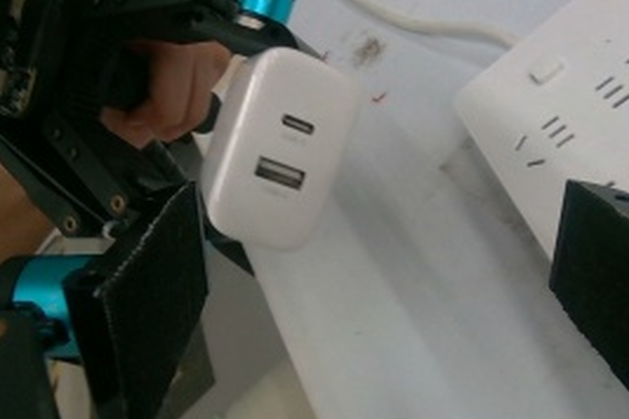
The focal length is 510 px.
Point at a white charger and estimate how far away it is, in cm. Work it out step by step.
Position in the image: (288, 111)
Opposite edges: (241, 241), (308, 57)
Size in pixels = sqrt((308 - 241)^2 + (241 - 57)^2) = 196 px
Actual size: about 4.7 cm
Distance from the camera = focal length * actual size / size in pixels = 510 * 4.7 / 196 = 12.2 cm
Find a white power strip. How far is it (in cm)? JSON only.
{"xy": [608, 107], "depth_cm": 20.4}
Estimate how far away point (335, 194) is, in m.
0.342
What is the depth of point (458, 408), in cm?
22.5
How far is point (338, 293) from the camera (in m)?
0.303
